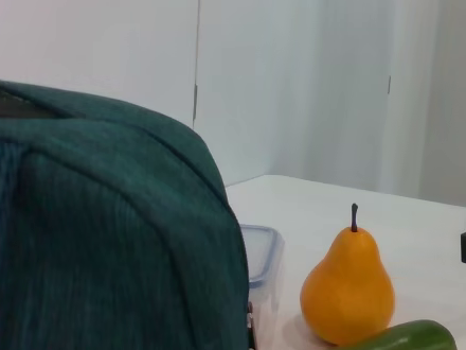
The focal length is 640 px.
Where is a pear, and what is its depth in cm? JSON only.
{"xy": [347, 291], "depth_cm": 41.8}
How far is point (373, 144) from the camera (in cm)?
133.2
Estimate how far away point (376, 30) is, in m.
1.25
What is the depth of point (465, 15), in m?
1.58
